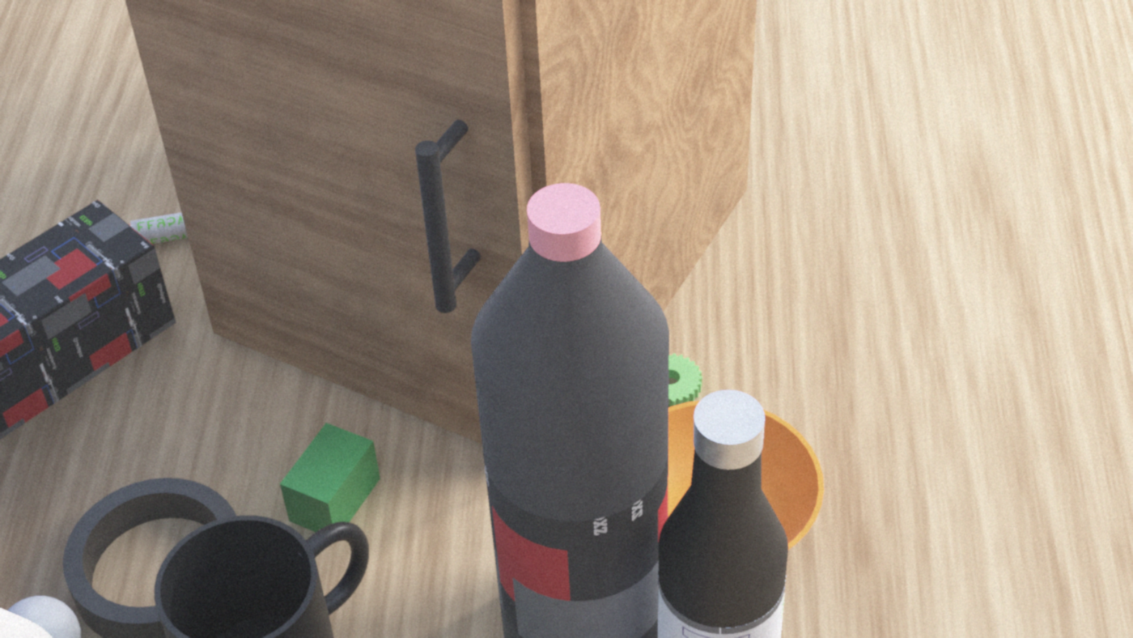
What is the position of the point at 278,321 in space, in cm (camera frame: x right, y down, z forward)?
(-17.1, 0.2, 107.8)

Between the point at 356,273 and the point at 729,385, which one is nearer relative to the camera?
the point at 356,273

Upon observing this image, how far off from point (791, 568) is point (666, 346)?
9.77 inches

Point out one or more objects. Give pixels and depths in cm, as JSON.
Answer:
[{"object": "bottle", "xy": [574, 430], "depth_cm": 78.2}]

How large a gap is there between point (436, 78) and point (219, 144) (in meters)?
0.18

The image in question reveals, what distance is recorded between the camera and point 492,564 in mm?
1004

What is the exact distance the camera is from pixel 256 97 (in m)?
0.94

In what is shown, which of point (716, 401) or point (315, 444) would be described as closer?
point (716, 401)

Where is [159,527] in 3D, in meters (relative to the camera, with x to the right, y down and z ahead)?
(-0.231, 0.118, 1.030)

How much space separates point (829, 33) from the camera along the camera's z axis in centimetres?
130.8

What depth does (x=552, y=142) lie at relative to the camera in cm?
88.2

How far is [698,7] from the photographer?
39.44 inches

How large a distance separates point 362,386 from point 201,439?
99 millimetres

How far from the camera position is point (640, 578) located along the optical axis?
884 mm

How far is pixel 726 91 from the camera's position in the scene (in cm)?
109.4

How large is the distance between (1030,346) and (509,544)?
39.4 cm

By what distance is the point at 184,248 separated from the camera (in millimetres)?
1182

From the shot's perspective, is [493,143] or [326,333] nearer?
[493,143]
